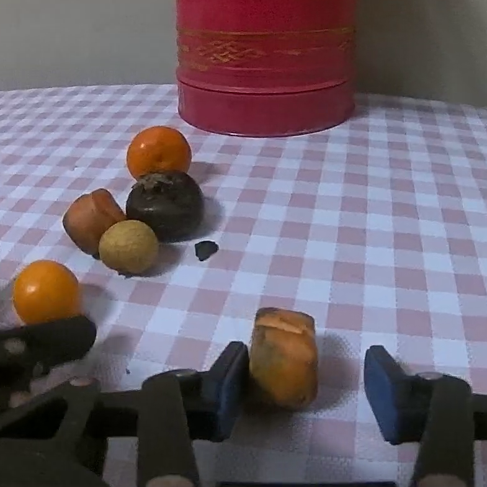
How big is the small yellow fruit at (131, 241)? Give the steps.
True size ≈ 2.5 cm
Edge pixels: (118, 271), (140, 221)
Size in pixels = √((140 − 118)² + (271 − 221)²) = 55 px
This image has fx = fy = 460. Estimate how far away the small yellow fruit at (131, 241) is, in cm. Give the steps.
Distance from the camera = focal length × true size ÷ size in pixels = 460 × 2.5 ÷ 55 = 20.9 cm
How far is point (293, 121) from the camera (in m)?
0.34
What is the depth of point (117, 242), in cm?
19.8
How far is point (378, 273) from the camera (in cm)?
21.8
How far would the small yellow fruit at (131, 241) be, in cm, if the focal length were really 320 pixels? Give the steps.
Distance from the camera = focal length × true size ÷ size in pixels = 320 × 2.5 ÷ 55 = 14.5 cm
